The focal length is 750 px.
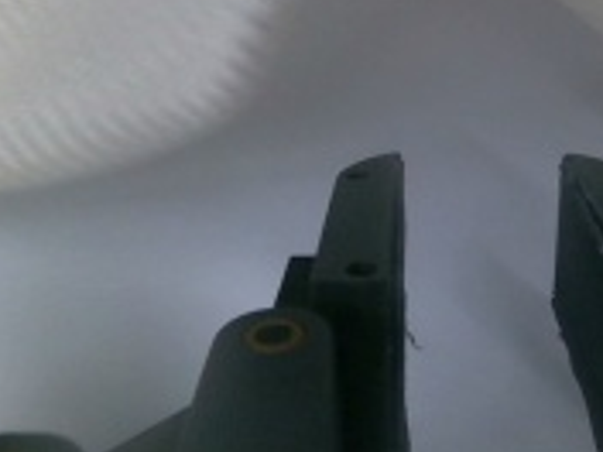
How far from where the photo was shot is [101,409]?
143mm

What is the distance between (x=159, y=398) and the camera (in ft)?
0.45

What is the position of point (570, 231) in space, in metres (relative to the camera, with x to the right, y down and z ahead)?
(0.033, 0.001, 0.088)

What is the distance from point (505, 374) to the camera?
0.13 m

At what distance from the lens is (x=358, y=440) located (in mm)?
76

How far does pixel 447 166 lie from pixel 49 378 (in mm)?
89

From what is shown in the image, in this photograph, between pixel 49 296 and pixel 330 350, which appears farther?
pixel 49 296

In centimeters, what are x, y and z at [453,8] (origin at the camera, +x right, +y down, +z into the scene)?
(3.4, -4.8, 16.0)

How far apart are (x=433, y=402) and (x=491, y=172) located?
0.05 meters

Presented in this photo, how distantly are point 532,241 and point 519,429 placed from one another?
0.04 metres

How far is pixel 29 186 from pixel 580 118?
125mm

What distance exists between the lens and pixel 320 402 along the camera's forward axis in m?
0.06

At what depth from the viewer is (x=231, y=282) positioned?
148mm

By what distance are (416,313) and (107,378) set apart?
0.06 metres

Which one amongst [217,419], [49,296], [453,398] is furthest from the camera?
[49,296]

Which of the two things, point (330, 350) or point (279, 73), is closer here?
point (330, 350)

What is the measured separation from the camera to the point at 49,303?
166 millimetres

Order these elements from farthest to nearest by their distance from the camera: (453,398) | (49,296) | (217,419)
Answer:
1. (49,296)
2. (453,398)
3. (217,419)

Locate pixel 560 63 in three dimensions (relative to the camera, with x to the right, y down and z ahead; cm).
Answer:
(5.5, -3.4, 14.9)

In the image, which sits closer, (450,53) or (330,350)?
(330,350)

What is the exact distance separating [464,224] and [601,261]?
66 mm

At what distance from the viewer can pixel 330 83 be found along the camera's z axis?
160 millimetres

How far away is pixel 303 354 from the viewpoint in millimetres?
67
